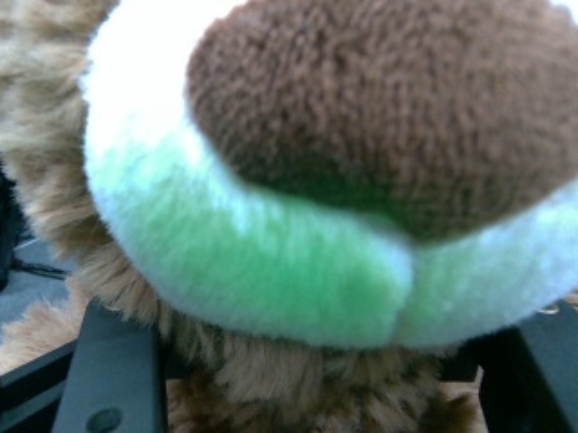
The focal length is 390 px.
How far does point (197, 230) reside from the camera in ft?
0.170

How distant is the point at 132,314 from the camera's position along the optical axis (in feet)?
0.226

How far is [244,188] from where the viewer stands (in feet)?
0.160

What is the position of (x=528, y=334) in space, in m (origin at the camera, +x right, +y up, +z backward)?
(0.040, -0.020, -0.068)

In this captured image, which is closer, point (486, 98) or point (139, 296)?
point (486, 98)

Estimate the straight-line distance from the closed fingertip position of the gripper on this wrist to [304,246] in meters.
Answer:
0.063

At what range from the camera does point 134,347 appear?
0.064 m

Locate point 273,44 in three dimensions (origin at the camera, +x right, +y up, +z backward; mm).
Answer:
(-2, 20, -44)

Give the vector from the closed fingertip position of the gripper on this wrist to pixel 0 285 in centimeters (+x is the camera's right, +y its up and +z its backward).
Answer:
(-117.0, -27.4, -140.7)

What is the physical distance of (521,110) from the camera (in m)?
0.045

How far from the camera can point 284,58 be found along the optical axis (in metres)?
0.044

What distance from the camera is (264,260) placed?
52 millimetres

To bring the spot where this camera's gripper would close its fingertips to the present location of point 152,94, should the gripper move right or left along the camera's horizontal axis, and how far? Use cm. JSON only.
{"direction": "left", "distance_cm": 2.1}

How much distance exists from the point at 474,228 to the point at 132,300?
56mm

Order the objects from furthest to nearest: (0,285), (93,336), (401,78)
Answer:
1. (0,285)
2. (93,336)
3. (401,78)

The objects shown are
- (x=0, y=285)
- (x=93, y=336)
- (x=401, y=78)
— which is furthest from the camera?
(x=0, y=285)

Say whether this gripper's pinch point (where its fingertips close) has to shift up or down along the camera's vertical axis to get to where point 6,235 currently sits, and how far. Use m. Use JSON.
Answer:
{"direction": "down", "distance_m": 0.075}

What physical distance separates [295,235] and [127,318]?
39mm

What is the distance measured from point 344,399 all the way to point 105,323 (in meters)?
0.044

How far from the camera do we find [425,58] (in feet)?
0.145

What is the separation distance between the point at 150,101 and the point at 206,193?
0.013 m

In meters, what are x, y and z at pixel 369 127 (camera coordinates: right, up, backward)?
(0.009, 0.010, -0.044)

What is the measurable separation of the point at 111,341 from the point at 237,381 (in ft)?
0.074

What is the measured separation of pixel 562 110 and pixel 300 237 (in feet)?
0.110

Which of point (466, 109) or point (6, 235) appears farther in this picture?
point (6, 235)

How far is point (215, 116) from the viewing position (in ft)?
0.151
